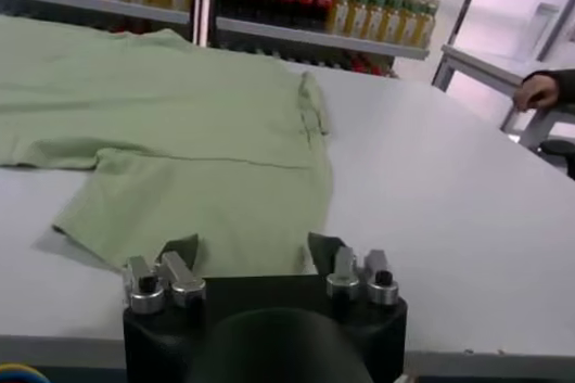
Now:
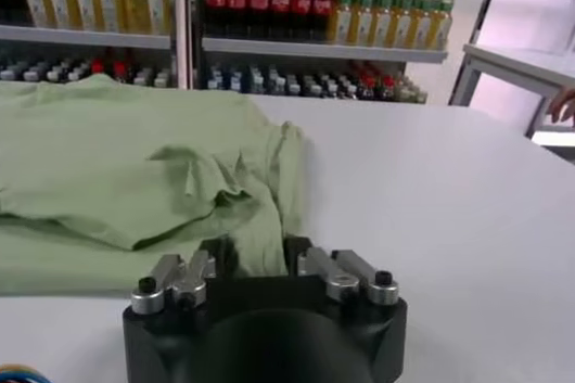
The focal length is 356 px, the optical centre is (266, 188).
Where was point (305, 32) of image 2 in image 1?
[307, 20]
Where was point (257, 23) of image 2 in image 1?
[266, 8]
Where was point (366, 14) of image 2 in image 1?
[361, 10]
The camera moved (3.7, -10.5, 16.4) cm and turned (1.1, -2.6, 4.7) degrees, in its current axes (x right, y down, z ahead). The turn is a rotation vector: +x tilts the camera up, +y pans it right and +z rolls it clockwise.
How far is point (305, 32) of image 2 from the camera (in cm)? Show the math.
Same point in image 1: (307, 20)
Lens distortion: small
Corrected for the turn = (307, 20) rotated by (-1.1, 2.6, -4.7) degrees = (309, 24)
Shift in y = 24 − 32 = -8 px, too small to triangulate
Estimated depth ≈ 123.7 cm
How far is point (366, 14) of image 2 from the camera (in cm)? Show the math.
Same point in image 1: (361, 10)
Lens distortion: small
Corrected for the turn = (361, 10) rotated by (-1.1, 2.6, -4.7) degrees = (363, 9)
Shift in y = 9 − 14 = -5 px, too small to triangulate
Estimated depth ≈ 119.9 cm
